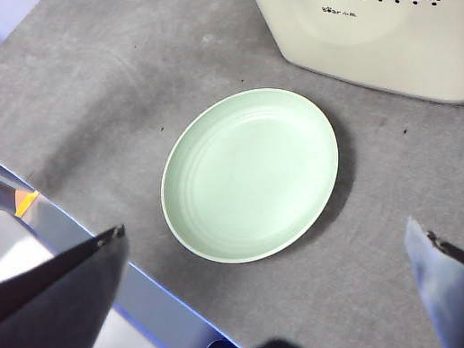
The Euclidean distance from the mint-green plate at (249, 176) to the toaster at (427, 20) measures 0.230 m.
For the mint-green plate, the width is 0.197 m.
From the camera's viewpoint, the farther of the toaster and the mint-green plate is the mint-green plate.
